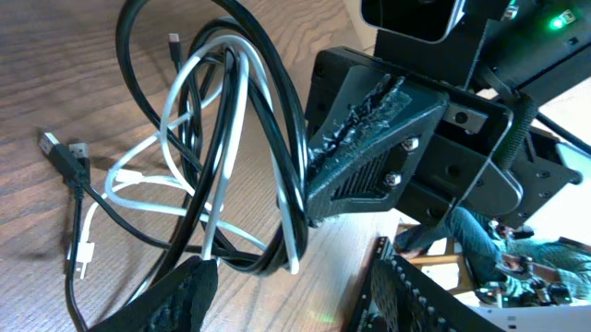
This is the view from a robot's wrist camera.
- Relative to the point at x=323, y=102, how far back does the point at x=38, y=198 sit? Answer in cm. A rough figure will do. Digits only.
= 3
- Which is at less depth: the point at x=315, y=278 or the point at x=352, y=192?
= point at x=352, y=192
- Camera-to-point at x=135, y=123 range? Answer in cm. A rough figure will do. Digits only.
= 27
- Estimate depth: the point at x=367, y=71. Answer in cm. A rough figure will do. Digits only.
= 14
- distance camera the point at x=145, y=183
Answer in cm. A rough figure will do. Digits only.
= 27
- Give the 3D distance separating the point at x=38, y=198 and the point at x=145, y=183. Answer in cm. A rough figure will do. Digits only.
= 8
